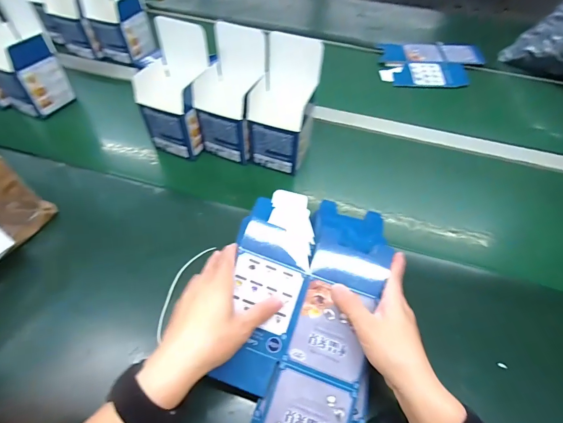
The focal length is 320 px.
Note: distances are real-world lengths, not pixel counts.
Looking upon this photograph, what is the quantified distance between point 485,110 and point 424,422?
29.01 inches

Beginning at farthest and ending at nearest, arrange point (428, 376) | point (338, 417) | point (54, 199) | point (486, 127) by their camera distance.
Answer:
point (486, 127)
point (54, 199)
point (338, 417)
point (428, 376)

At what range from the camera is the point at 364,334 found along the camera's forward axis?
0.958 ft

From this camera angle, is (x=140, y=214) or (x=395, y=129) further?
(x=395, y=129)

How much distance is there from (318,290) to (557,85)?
76.0cm

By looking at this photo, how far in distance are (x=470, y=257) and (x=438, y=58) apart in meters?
0.564

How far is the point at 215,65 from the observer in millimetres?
505

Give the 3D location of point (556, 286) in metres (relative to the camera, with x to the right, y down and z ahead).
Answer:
(0.701, 0.190, 0.820)

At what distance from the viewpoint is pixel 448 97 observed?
27.43 inches

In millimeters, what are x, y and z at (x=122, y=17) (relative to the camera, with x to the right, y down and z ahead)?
(-307, -374, 622)

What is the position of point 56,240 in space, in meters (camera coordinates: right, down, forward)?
(-0.310, 0.040, 0.443)

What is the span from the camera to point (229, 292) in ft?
0.997

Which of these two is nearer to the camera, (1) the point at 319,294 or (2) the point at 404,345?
(2) the point at 404,345

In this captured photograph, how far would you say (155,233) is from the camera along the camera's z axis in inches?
19.14

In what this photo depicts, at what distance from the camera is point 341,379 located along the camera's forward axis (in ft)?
1.030

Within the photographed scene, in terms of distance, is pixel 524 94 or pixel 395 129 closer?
pixel 395 129

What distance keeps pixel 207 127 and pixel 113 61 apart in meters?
0.375

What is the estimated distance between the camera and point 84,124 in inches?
25.51

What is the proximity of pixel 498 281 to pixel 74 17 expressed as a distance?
0.846m

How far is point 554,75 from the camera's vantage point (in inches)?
27.38

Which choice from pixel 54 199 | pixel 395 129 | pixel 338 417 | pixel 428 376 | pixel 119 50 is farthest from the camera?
pixel 119 50

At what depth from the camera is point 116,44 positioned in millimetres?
659

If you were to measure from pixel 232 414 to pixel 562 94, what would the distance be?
89.9 cm
